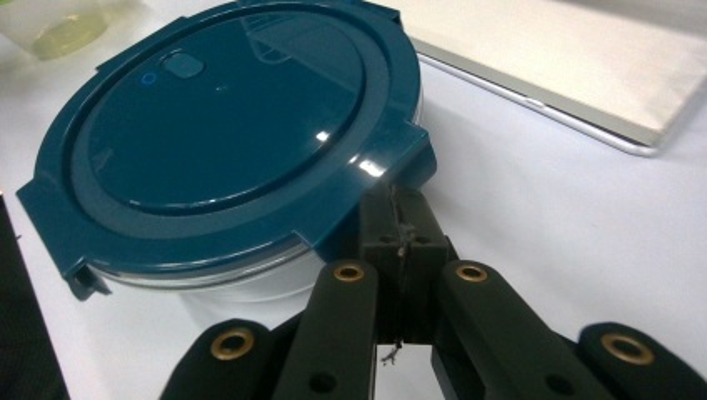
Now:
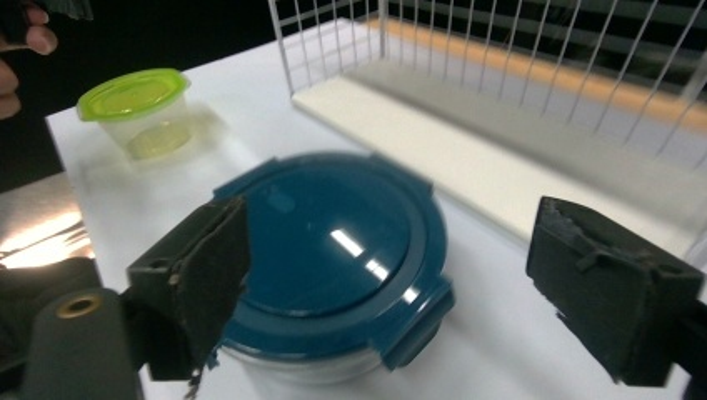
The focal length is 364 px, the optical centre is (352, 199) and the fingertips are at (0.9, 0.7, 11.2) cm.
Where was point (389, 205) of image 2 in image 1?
[335, 49]
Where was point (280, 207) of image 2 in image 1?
[182, 71]
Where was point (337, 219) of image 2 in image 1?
[260, 74]
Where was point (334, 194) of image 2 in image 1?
[257, 44]
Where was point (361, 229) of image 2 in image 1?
[293, 81]
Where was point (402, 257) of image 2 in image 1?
[354, 109]
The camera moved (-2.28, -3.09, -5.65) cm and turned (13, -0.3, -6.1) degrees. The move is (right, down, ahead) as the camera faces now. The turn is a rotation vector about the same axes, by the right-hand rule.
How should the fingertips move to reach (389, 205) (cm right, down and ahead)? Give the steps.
In image 1: (335, 49)
Lens distortion: small
Corrected for the turn = (335, 49) rotated by (-13, 0.3, 6.1) degrees = (349, 138)
Shift in y = 138 - 205 = -67 px
Pixels from centre = 138 - 199 = -61 px
Depth = (focal length × move down - pixels from centre × move ahead) / shift = (364 × (-3.09) - (-61) × (-5.65)) / (-67) = (-1124.76 - 344.65) / (-67) = -1469.41 / (-67) = 21.9 cm
Right of the camera = (x - centre x) × depth / focal length = (389 - 352) × 21.9 / 364 = 2.2 cm
Down from the camera = (y - centre y) × depth / focal length = (205 - 199) × 21.9 / 364 = 0.4 cm
From the fingertips = (right, down, depth) - fingertips = (2.2, 0.4, 21.9) - (0.9, 0.7, 11.2) = (1.3, -0.3, 10.7) cm
Between the fingers? no
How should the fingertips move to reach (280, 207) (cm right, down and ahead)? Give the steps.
In image 1: (182, 71)
Lens distortion: small
Corrected for the turn = (182, 71) rotated by (-13, 0.3, 6.1) degrees = (203, 142)
Shift in x = 203 - 280 = -77 px
Pixels from centre = 203 - 352 = -149 px
Depth = (focal length × move right - pixels from centre × move ahead) / shift = (364 × (-2.28) - (-149) × (-5.65)) / (-77) = (-829.92 - 841.85) / (-77) = -1671.77 / (-77) = 21.7 cm
Right of the camera = (x - centre x) × depth / focal length = (280 - 352) × 21.7 / 364 = -4.3 cm
Down from the camera = (y - centre y) × depth / focal length = (207 - 199) × 21.7 / 364 = 0.5 cm
From the fingertips = (right, down, depth) - fingertips = (-4.3, 0.5, 21.7) - (0.9, 0.7, 11.2) = (-5.2, -0.2, 10.5) cm
Between the fingers? no
